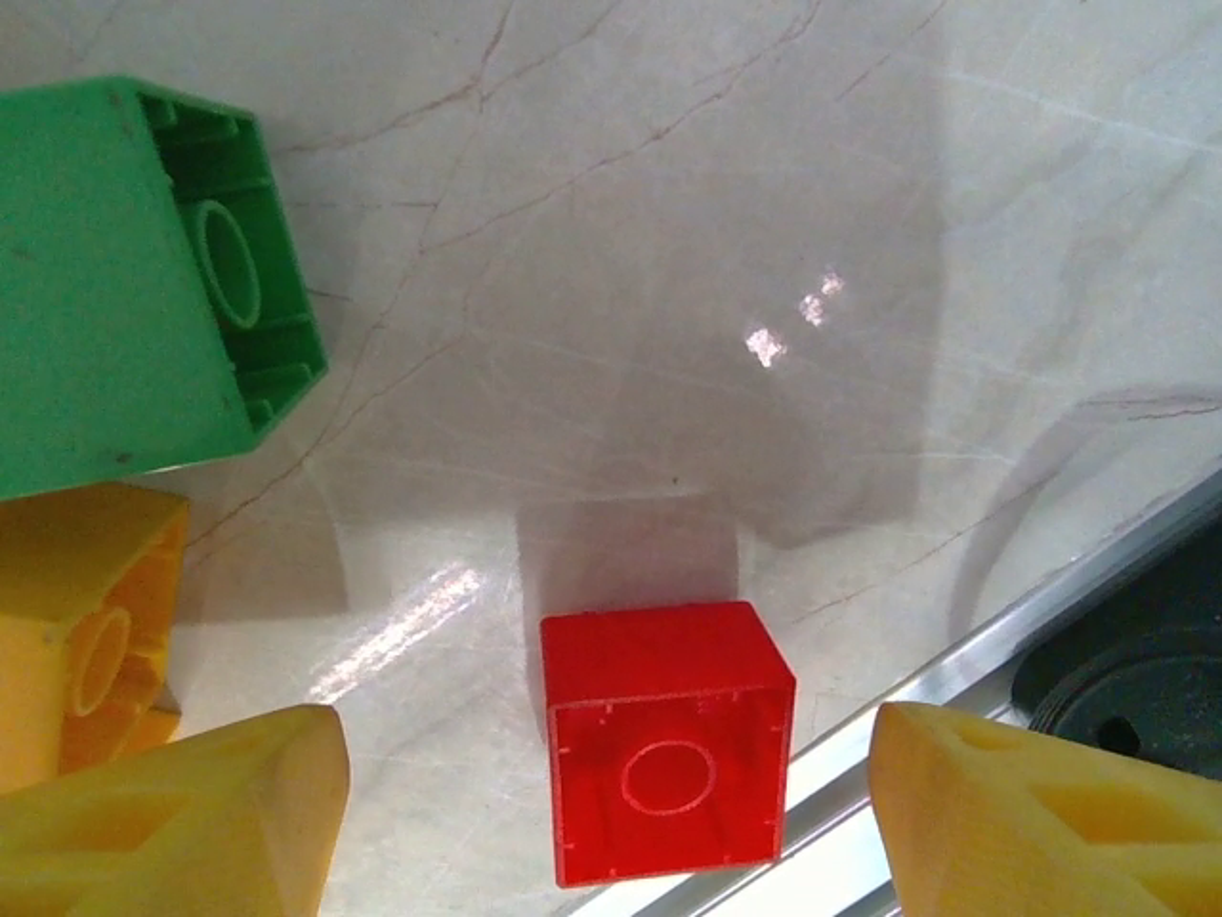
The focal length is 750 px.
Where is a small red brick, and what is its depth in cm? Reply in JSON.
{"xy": [665, 736], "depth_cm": 10.5}
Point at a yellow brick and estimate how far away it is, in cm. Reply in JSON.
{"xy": [77, 612], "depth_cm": 7.4}
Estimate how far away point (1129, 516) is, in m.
0.12
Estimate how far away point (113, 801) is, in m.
0.07
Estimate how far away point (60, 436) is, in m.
0.07
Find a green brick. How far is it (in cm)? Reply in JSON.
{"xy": [134, 287], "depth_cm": 6.2}
